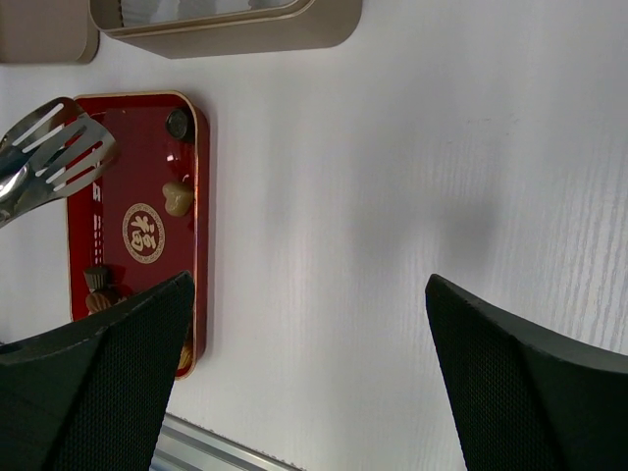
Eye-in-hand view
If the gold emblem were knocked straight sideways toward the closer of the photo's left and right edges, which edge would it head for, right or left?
left

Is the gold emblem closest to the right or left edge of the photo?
left

